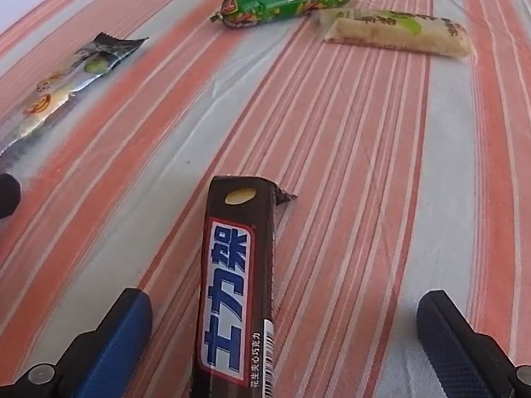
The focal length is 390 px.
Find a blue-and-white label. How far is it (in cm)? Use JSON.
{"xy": [228, 240], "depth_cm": 11.5}
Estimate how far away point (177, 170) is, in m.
0.158
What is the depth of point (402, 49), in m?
0.214
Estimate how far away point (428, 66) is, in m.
0.204
